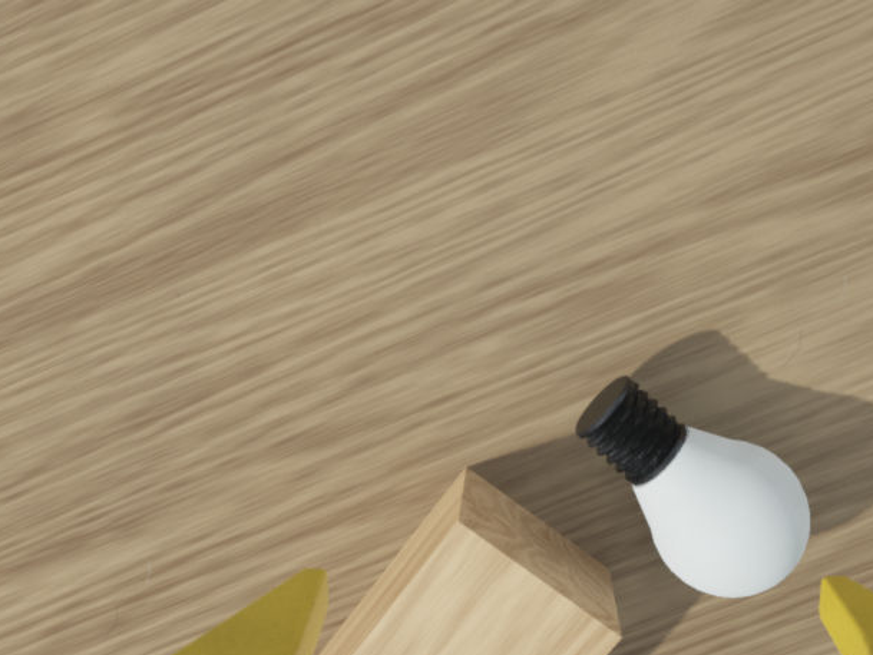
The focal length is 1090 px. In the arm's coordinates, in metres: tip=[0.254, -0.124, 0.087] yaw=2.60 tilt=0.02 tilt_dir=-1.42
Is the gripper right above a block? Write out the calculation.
Block: pixel (476, 605)
Where the gripper would land: (551, 393)
Offset right in the picture ≈ -0.016 m
Offset up in the picture ≈ -0.036 m
Picture right, in the arm's axes = (cos(yaw), sin(yaw)) = (cos(2.60), sin(2.60)) = (-0.857, 0.516)
Picture up, in the arm's axes = (-sin(yaw), cos(yaw)) = (-0.516, -0.857)
Move = offset right × picture right + offset up × picture up = -0.016 × (-0.857, 0.516) + (-0.036) × (-0.516, -0.857) = (0.032, 0.023) m
Target = tip + move = (0.254, -0.124) + (0.032, 0.023) = (0.286, -0.101) m
Distance to move = √(0.032² + 0.023²) = 0.039 m
Lined up (within 0.02 m)? 0.039 ≥ 0.02, so no
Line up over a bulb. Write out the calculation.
Bulb: pixel (701, 493)
Where the gripper would land: (551, 393)
Offset right in the picture ≈ 0.029 m
Offset up in the picture ≈ -0.013 m
Picture right, in the arm's axes = (cos(yaw), sin(yaw)) = (cos(2.60), sin(2.60)) = (-0.857, 0.516)
Picture up, in the arm's axes = (-sin(yaw), cos(yaw)) = (-0.516, -0.857)
Move = offset right × picture right + offset up × picture up = 0.029 × (-0.857, 0.516) + (-0.013) × (-0.516, -0.857) = (-0.018, 0.026) m
Target = tip + move = (0.254, -0.124) + (-0.018, 0.026) = (0.236, -0.098) m
Distance to move = √((-0.018)² + 0.026²) = 0.032 m
Lined up before moving (within 0.02 m)? 0.032 ≥ 0.02, so no
